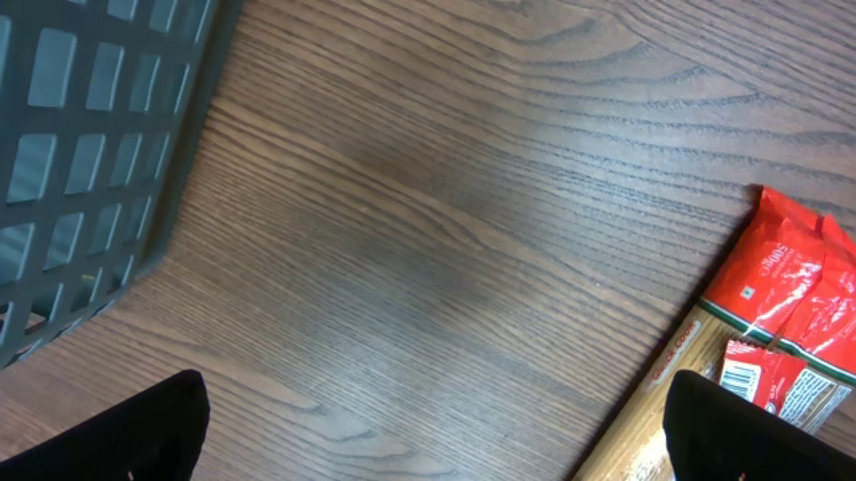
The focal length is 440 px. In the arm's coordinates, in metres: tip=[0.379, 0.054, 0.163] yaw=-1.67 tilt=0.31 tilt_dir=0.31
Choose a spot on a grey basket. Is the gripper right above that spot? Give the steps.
Grey basket: at (111, 62)
Going straight down, the gripper lands at: (464, 248)
Gap right in the picture ≈ -0.133 m
Gap up in the picture ≈ 0.089 m
Picture right, in the arm's axes = (cos(yaw), sin(yaw)) = (cos(-1.67), sin(-1.67)) = (-0.099, -0.995)
Picture up, in the arm's axes = (-sin(yaw), cos(yaw)) = (0.995, -0.099)
Move = gap right · picture right + gap up · picture up = -0.133 · (-0.099, -0.995) + 0.089 · (0.995, -0.099) = (0.102, 0.124) m
New position = tip + move = (0.379, 0.054) + (0.102, 0.124) = (0.481, 0.178) m
Distance to move = √(0.102² + 0.124²) = 0.161 m
Lined up (within 0.02 m)? 0.161 ≥ 0.02, so no
